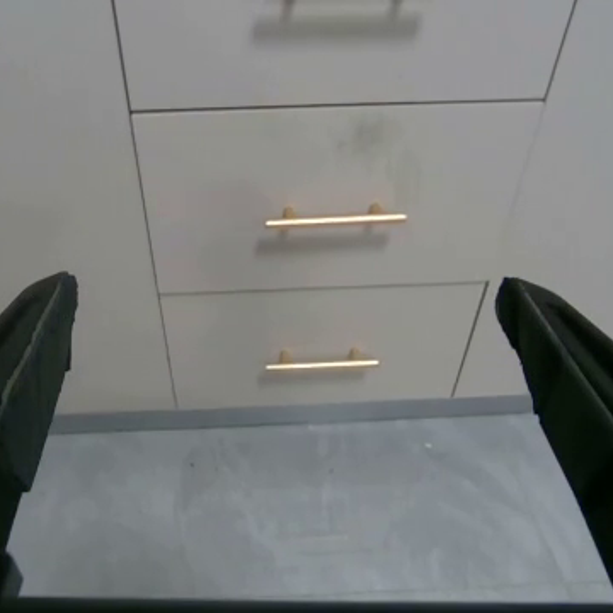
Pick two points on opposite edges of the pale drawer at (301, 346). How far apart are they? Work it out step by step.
True span ~ 41.5 cm
Edges: (171, 352), (465, 340)
Apparent span = sqrt((465 - 171)**2 + (352 - 340)**2) = 294 px
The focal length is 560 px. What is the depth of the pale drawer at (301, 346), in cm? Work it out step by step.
Distance from the camera = focal length * true span / apparent span = 560 * 41.5 / 294 = 79.0 cm
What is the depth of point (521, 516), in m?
0.768
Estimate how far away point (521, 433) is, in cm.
86.3
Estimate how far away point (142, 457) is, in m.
0.846
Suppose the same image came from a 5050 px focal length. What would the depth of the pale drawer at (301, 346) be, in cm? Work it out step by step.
Distance from the camera = focal length * true span / apparent span = 5050 * 41.5 / 294 = 712.8 cm
